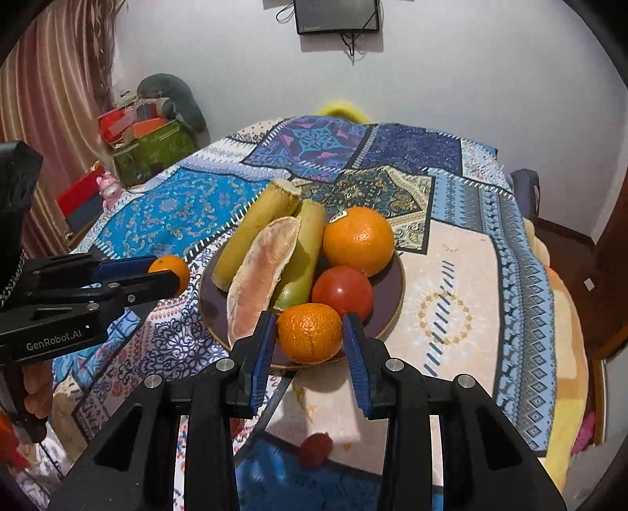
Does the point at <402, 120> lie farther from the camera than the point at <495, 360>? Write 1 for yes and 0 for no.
1

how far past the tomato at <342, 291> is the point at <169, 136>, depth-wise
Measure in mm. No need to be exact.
About 1015 mm

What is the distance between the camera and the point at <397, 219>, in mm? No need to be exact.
About 296 mm

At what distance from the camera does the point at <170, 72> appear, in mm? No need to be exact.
About 1063 mm

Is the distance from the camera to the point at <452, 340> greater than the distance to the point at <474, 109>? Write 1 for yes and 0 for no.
0

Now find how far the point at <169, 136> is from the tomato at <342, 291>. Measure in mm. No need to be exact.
About 1555 mm

